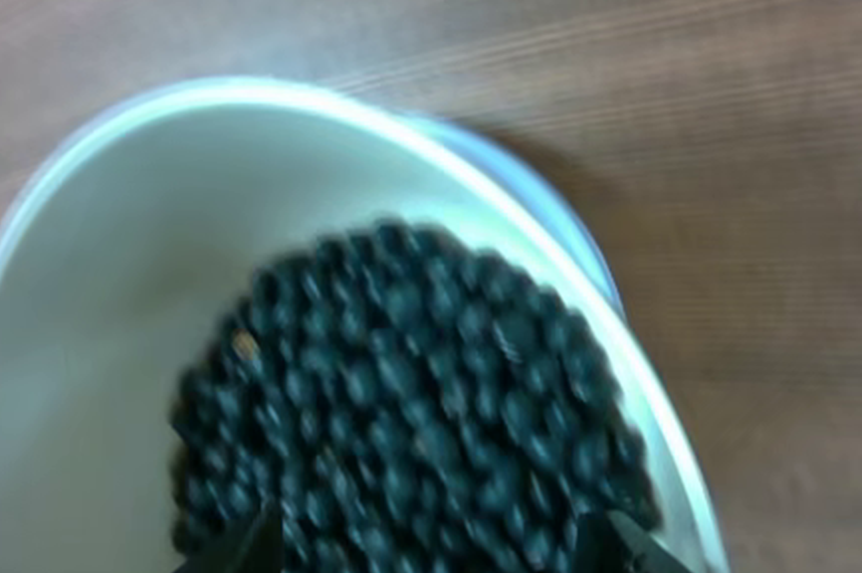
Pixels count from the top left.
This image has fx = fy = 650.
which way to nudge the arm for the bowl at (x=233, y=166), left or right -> Left.
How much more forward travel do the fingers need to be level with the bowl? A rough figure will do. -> Around 84 mm.
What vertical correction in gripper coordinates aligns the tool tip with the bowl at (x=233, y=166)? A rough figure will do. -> Up 36 mm.
